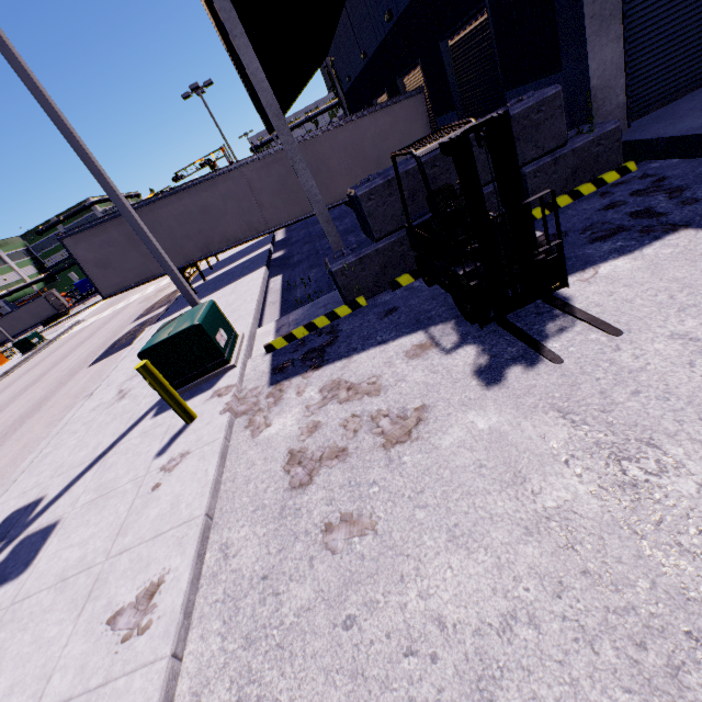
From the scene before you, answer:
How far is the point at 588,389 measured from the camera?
10.2 ft

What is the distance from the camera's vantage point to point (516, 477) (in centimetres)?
276

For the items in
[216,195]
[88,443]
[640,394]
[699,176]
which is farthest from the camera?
[216,195]

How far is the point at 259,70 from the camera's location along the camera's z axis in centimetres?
602

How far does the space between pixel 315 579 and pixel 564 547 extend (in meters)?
1.83

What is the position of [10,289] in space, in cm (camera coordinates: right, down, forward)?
(-5861, -1067, 6041)

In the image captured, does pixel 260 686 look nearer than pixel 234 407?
Yes

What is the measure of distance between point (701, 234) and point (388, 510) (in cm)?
487

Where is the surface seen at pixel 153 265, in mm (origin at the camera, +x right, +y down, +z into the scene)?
(-8289, -3559, 14695)

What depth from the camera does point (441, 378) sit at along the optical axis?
13.4 feet

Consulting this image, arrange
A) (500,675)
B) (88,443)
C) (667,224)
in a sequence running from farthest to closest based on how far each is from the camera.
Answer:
(88,443)
(667,224)
(500,675)

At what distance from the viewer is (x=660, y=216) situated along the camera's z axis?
15.9 feet

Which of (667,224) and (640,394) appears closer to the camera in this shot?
(640,394)

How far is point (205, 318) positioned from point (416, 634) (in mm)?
5908

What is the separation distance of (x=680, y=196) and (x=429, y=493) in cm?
570

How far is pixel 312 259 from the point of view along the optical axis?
14.1 m

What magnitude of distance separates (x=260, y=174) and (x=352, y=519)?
14104mm

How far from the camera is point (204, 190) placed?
13766 millimetres

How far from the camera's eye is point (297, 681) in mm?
2291

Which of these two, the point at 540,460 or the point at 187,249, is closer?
the point at 540,460

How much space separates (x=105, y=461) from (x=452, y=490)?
577 cm

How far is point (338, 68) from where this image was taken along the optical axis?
23609 millimetres

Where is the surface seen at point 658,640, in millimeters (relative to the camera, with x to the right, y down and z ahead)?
(1552, 1458, 1771)
